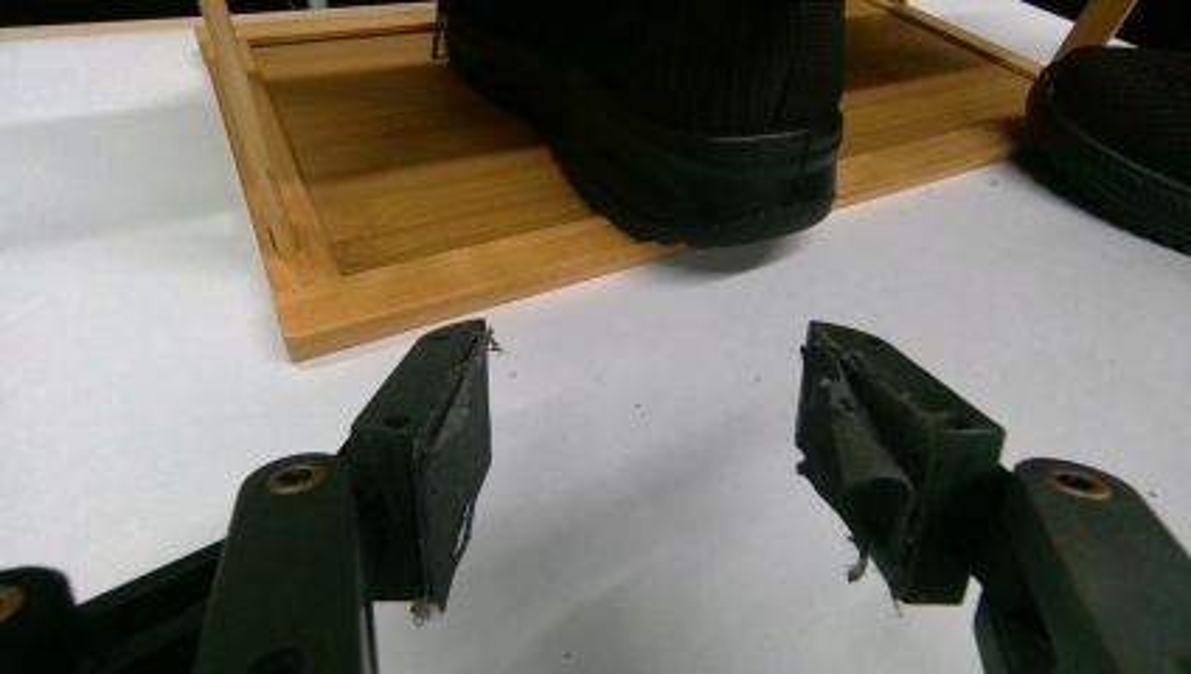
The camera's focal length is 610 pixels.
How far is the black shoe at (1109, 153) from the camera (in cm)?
29.4
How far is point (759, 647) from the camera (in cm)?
13.4
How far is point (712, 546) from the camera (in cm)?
15.0
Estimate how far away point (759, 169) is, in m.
0.190
